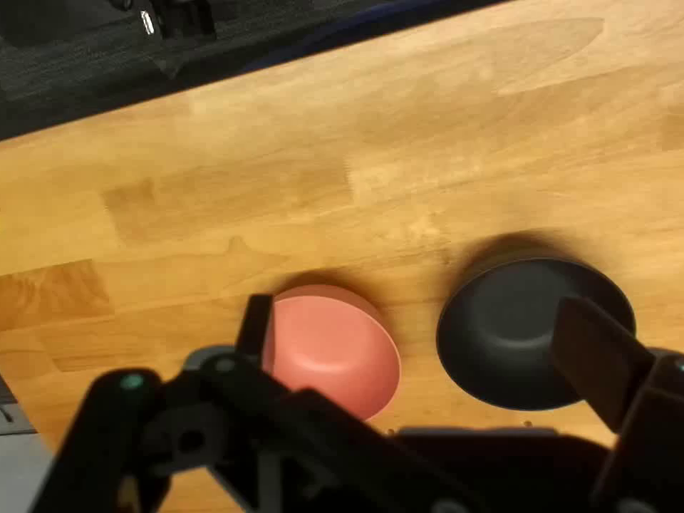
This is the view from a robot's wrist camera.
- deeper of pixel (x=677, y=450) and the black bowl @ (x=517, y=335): The black bowl @ (x=517, y=335)
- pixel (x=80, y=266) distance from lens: 61 centimetres
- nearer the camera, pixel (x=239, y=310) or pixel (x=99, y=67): Pixel (x=239, y=310)
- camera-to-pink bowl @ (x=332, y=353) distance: 60 centimetres
